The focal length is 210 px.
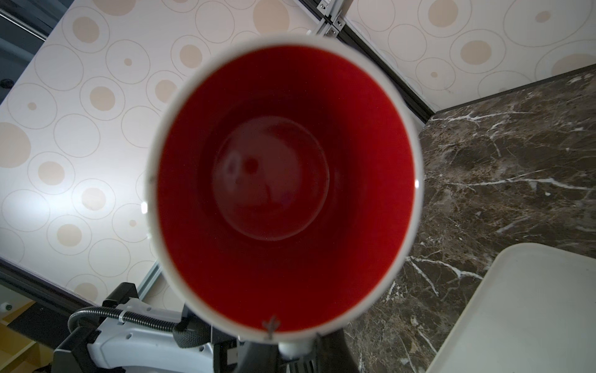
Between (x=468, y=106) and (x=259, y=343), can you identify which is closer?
(x=259, y=343)

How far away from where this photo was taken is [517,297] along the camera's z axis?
0.25 m

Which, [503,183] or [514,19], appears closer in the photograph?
[503,183]

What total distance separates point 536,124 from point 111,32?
94.9cm

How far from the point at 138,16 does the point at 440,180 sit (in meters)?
0.84

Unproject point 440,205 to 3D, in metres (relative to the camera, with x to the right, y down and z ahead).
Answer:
(0.294, 0.041, 0.427)

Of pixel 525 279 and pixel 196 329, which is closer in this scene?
pixel 196 329

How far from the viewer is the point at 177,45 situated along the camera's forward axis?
56.3 centimetres

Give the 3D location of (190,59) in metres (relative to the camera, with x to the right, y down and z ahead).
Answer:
(-0.296, -0.322, 0.571)

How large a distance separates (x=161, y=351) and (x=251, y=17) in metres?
0.71

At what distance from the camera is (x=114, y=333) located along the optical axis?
244 millimetres

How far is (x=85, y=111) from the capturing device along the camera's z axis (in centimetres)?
54.1

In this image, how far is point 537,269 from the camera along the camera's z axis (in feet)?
0.82

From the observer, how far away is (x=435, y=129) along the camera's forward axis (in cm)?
58.7

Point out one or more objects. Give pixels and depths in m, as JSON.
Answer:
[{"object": "handle", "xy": [295, 348], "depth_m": 0.061}]

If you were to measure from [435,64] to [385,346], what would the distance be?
0.62 m

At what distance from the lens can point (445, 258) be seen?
14.09 inches

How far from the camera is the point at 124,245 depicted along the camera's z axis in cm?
58.3
